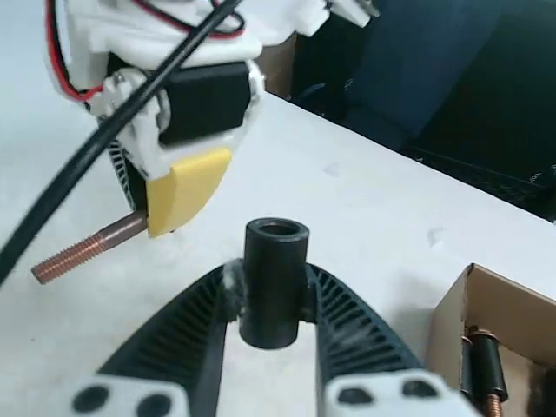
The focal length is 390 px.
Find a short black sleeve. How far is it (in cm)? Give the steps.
Position in the image: (275, 281)
Endpoints: (269, 349), (279, 218)
Apparent size = √((279 - 269)² + (349 - 218)²) = 131 px
Physical size ≈ 4.2 cm
Depth = focal length · physical size / apparent size = 390 · 4.2 / 131 = 12.5 cm
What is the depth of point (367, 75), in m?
0.54
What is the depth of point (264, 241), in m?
0.11
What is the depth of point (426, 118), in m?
0.55
